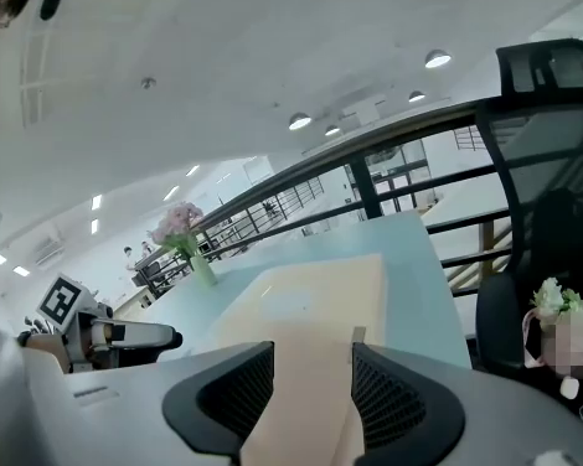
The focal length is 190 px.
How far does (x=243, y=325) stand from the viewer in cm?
23.1

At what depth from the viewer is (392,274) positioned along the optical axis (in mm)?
273

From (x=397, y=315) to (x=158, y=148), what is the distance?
372.3 centimetres

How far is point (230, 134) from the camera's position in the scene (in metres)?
3.930

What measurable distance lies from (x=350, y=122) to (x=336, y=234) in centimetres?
601.1

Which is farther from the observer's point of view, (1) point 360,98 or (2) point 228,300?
(1) point 360,98

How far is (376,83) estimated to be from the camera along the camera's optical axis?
4131 millimetres

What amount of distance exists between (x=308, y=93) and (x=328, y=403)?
215.80 inches

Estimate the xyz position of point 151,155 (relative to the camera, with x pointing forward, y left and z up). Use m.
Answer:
(2.670, 2.283, 1.298)

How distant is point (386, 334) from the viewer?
7.02 inches

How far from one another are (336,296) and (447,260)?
0.688 metres

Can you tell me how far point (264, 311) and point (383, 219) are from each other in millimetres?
435

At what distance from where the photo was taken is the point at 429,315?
0.171m

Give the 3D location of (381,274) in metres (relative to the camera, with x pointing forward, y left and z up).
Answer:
(0.209, -0.110, -0.050)

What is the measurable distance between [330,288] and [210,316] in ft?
1.168

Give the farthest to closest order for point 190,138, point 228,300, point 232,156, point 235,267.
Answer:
1. point 232,156
2. point 190,138
3. point 235,267
4. point 228,300

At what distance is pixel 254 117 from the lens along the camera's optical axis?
13.550 feet

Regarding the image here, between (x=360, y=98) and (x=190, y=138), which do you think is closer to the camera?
(x=190, y=138)

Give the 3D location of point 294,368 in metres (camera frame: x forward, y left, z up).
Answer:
(0.135, 0.000, -0.114)

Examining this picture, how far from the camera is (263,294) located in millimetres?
291

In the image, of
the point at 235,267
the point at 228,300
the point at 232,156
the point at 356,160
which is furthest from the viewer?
the point at 232,156

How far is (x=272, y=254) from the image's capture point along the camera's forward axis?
0.683 meters
